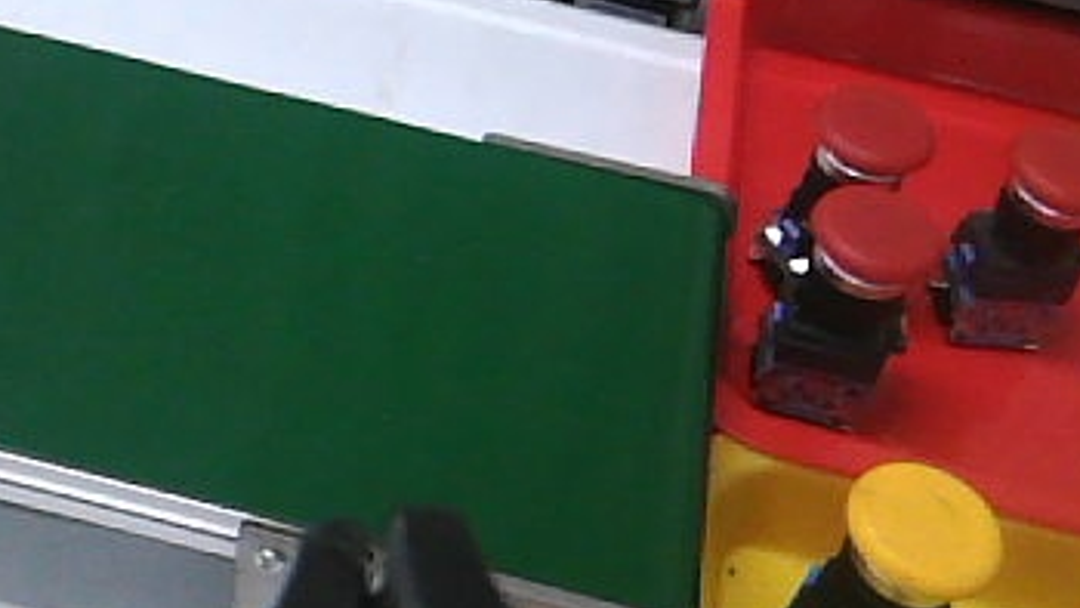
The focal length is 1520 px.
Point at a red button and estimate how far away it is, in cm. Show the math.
Position in the image: (871, 131)
Endpoints: (815, 110), (931, 153)
Size in pixels = sqrt((931 - 815)**2 + (153 - 110)**2) = 124 px
True size ~ 3.7 cm
Depth = focal length * true size / size in pixels = 1520 * 3.7 / 124 = 45.4 cm
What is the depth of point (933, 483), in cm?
38.1
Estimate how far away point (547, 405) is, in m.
0.40
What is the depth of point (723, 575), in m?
0.44
